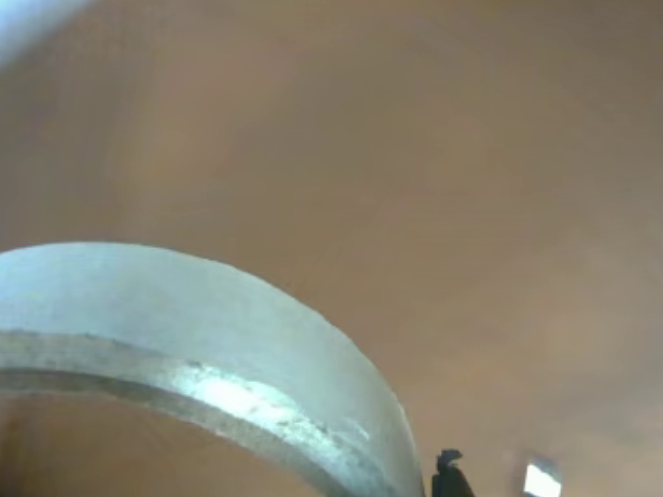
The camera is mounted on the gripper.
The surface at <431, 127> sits 13.8 in from the camera.
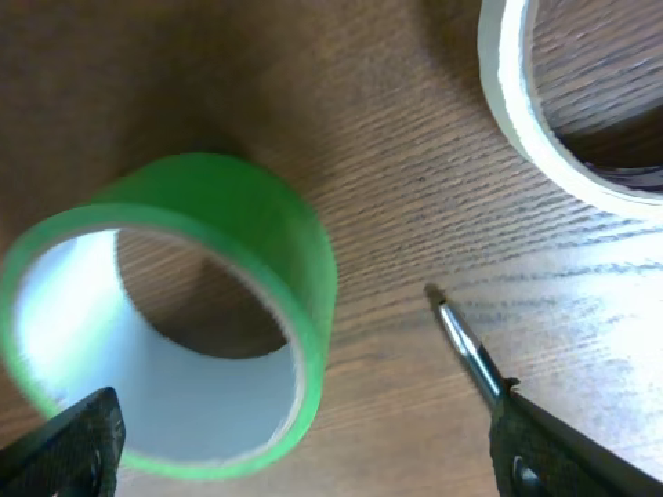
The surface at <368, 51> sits 4.9 in from the camera.
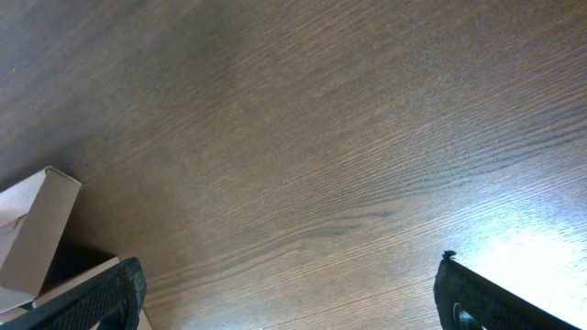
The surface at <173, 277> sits 14.1 in from the camera.
